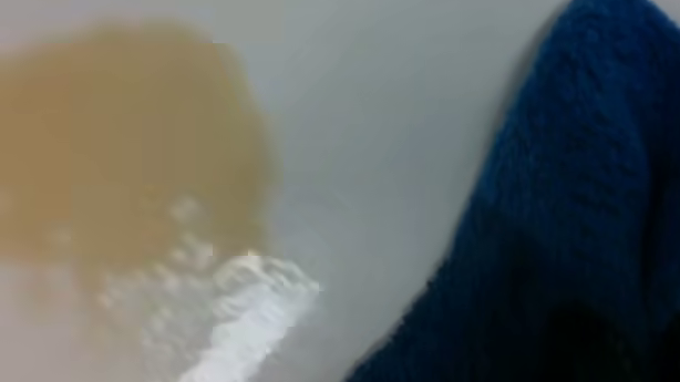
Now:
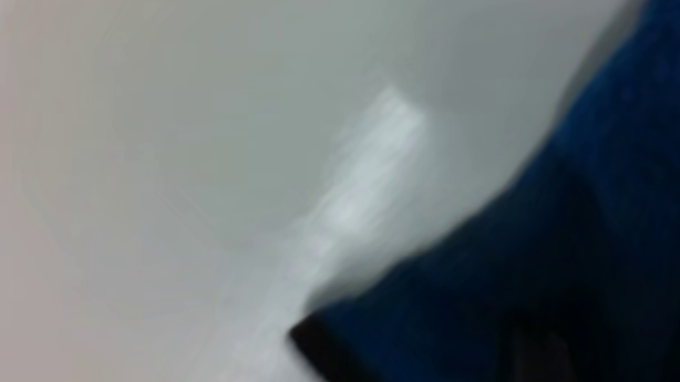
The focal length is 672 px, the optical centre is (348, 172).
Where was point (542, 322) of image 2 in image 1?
on the gripper
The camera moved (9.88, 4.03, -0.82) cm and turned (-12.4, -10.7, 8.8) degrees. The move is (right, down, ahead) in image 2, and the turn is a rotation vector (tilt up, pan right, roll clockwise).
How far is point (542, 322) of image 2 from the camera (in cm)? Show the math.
Same point in image 1: it moves with the camera, so can't triangulate
Depth ≈ 11.4 cm
